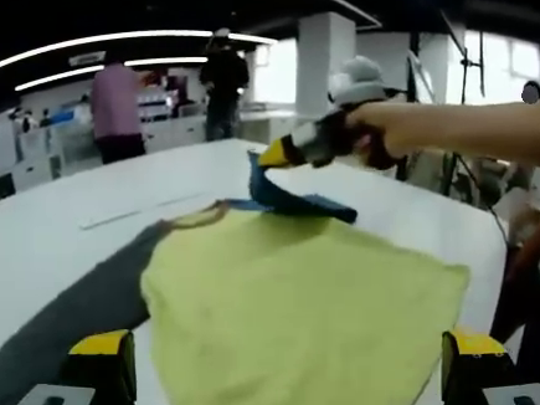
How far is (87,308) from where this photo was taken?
0.23m

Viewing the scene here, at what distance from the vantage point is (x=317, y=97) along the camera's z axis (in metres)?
4.32

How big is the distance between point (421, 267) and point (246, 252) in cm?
23.6

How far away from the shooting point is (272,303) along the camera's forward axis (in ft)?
0.84

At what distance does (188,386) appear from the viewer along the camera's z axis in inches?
6.40

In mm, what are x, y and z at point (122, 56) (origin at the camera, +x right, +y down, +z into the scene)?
(-3432, -3412, 4702)

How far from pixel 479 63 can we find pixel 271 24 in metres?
4.63

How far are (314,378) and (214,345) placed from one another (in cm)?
9.0

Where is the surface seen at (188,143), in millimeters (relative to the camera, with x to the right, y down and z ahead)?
(-794, -577, 2432)

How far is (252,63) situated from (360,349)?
6.43 metres

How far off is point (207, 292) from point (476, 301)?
31.9cm

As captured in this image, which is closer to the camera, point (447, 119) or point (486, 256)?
point (447, 119)

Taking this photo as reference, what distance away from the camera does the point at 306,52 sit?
4.23m

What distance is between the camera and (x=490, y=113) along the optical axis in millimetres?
178

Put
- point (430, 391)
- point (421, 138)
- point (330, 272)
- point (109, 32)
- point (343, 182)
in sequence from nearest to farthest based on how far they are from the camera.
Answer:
point (430, 391)
point (421, 138)
point (330, 272)
point (343, 182)
point (109, 32)

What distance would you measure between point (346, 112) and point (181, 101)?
4643 millimetres

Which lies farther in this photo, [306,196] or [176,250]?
[306,196]

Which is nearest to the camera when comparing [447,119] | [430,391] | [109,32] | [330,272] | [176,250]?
[430,391]

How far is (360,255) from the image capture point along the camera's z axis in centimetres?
33.5

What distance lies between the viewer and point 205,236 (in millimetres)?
380

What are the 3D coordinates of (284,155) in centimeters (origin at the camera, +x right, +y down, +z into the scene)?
(1.8, -5.9, 32.9)

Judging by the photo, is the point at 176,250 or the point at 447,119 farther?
the point at 176,250

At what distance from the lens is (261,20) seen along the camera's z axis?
4401 millimetres
